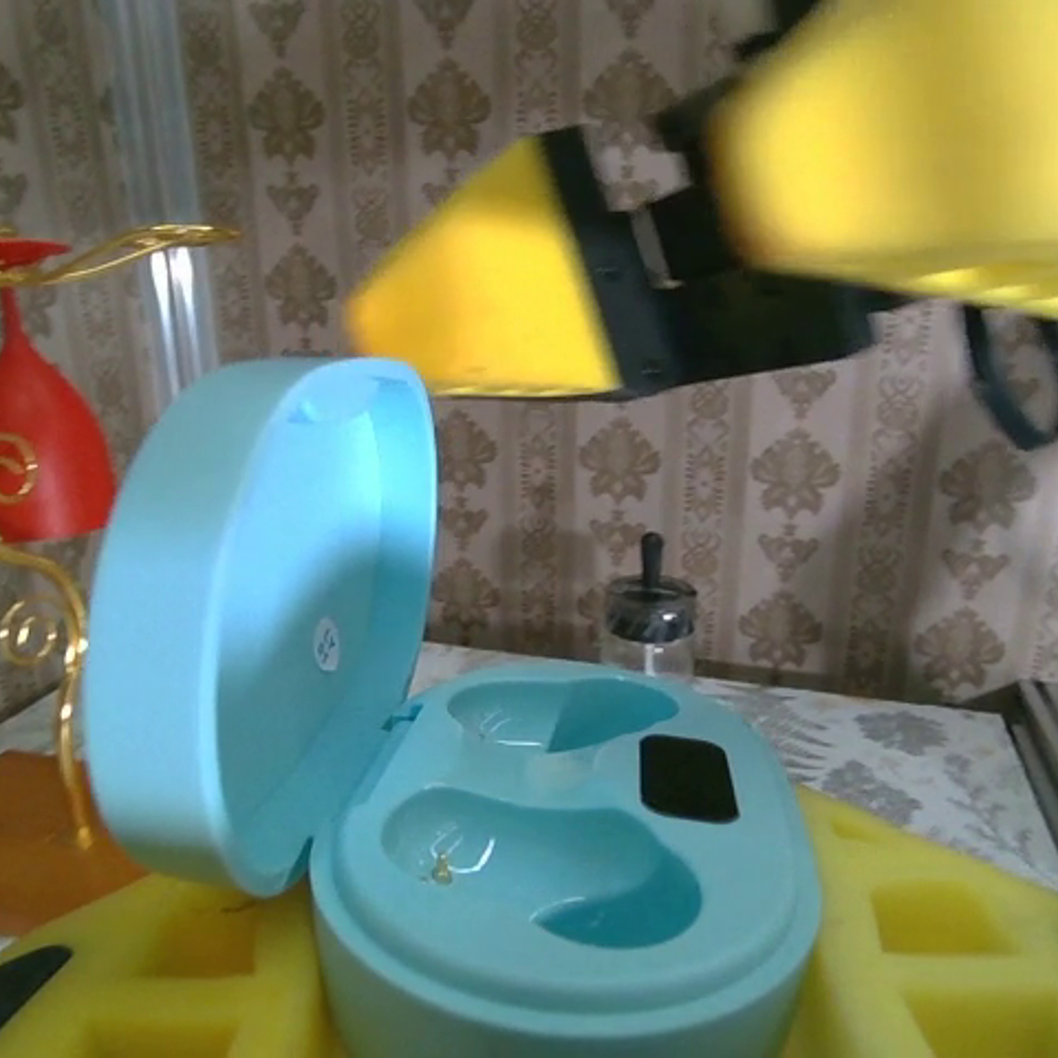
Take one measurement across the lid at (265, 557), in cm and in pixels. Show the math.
Actual span ≈ 3.6 cm
Opposite edges: (229, 882), (287, 360)
Span in pixels = √((287 − 229)² + (882 − 360)²) = 525 px
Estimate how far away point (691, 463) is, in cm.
69.5
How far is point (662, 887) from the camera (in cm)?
6.5
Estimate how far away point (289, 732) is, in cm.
7.6
